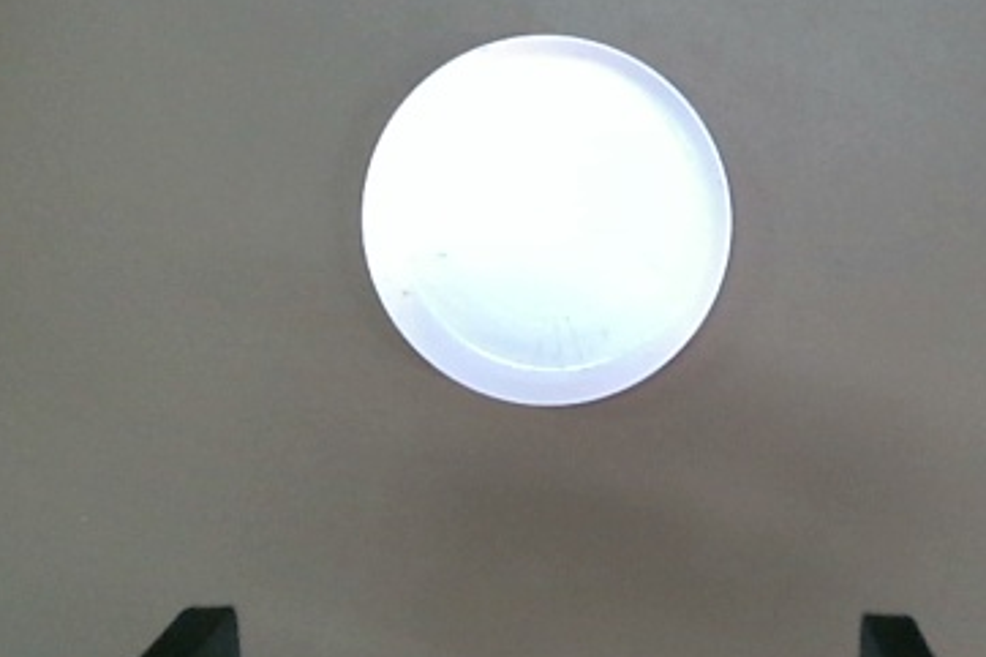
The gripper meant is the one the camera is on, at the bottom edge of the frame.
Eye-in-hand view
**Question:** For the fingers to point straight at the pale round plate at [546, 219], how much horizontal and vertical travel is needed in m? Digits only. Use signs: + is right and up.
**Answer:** -0.027, +0.034

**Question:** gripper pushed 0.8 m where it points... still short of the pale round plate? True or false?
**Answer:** False

